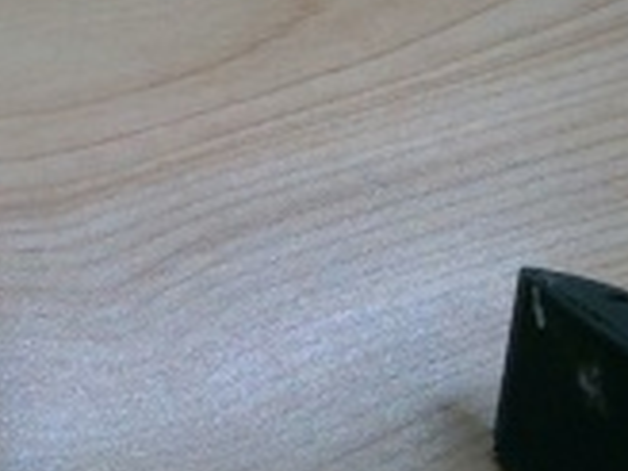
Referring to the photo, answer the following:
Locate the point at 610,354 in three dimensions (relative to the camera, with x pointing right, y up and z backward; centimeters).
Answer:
(2.5, -1.1, -8.0)

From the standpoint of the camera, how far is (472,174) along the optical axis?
133 millimetres

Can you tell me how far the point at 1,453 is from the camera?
0.316 ft

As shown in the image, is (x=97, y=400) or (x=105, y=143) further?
(x=105, y=143)

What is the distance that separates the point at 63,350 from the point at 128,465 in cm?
1.8

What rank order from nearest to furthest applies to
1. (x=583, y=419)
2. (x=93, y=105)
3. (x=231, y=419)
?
(x=583, y=419)
(x=231, y=419)
(x=93, y=105)

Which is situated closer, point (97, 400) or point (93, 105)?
point (97, 400)

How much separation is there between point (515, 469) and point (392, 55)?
0.07 meters

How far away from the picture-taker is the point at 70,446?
99mm

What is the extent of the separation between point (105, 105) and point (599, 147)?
0.08m

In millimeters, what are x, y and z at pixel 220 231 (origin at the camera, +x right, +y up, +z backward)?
(-14, 1, -119)

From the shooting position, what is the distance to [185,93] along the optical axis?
13.0cm

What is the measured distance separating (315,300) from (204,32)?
0.05m

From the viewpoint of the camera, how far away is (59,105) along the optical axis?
0.12m

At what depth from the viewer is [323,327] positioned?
0.11 m

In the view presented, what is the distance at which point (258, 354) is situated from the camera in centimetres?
11.0

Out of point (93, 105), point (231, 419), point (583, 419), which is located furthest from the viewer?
point (93, 105)

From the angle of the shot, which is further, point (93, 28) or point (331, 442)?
point (93, 28)

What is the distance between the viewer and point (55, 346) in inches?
4.13

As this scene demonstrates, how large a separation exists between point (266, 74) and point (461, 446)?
0.06 m

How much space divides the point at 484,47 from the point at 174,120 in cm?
5.4

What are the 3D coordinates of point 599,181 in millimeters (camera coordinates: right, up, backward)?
(41, 8, -136)

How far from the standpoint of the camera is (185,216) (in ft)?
0.39
